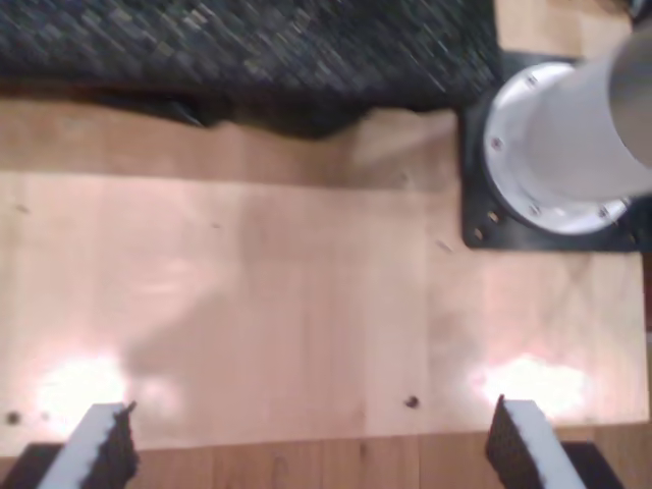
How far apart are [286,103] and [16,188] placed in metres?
0.17

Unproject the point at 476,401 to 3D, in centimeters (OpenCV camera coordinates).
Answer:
(10.0, 10.3, 42.0)

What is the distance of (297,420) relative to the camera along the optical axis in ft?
1.29

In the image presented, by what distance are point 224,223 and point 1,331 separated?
0.464 ft

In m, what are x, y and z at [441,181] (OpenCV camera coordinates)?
(0.079, -0.047, 0.431)

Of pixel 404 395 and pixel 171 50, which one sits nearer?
pixel 171 50

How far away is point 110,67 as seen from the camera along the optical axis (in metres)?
0.30

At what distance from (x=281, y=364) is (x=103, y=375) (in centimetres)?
10.6

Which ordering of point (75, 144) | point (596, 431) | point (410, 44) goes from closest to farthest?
point (410, 44) < point (75, 144) < point (596, 431)

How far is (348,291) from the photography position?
40.7cm

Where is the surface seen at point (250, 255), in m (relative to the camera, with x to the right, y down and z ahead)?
(-0.049, 0.004, 0.395)

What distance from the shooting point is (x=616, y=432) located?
441mm

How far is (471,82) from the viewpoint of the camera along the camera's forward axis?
0.34 meters

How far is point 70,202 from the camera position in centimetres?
37.5

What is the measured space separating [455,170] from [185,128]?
18.5 cm

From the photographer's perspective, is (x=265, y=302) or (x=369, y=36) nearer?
(x=369, y=36)

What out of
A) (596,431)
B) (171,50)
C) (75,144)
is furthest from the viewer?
(596,431)

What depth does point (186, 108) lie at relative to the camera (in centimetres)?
38.7

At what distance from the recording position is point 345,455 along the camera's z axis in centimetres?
39.7

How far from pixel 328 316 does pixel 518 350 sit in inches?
5.36

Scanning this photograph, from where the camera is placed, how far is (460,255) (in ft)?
1.41

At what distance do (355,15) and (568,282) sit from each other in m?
0.25
